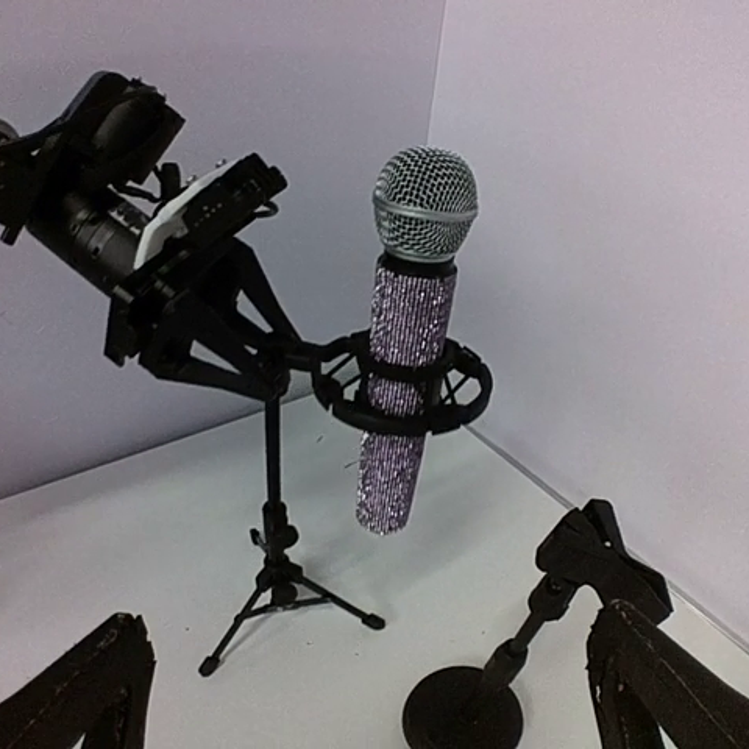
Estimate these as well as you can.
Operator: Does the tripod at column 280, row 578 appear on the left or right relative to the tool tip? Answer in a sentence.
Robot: To bring the tool in line with the tripod at column 280, row 578, nudge it left.
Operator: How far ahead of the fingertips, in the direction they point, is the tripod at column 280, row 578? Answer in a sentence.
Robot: Only counting the approach direction, the tripod at column 280, row 578 is forward of the fingertip plane by 10.6 inches.
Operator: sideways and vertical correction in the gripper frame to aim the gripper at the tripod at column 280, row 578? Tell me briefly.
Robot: It's 3.1 inches left and 11.0 inches down.
